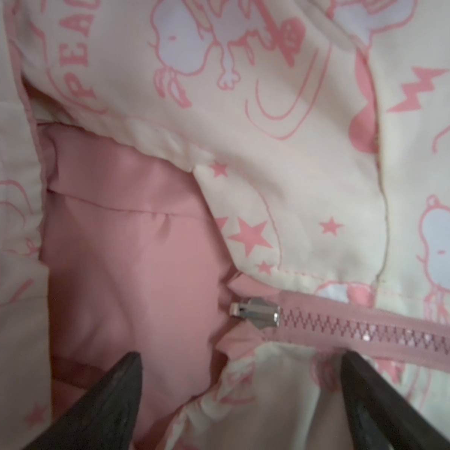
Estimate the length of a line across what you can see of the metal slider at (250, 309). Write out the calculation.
Actual size ≈ 1.8 cm
Edge pixels: (235, 302), (278, 322)
Size in pixels = √((278 - 235)² + (322 - 302)²) = 47 px
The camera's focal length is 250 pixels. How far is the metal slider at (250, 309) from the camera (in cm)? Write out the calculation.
Depth = focal length · actual size / size in pixels = 250 · 1.8 / 47 = 9.6 cm
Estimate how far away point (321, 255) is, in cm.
9.3
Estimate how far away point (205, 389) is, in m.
0.10
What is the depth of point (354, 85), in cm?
8.2
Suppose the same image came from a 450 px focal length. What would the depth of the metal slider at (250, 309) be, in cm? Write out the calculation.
Depth = focal length · actual size / size in pixels = 450 · 1.8 / 47 = 17.2 cm
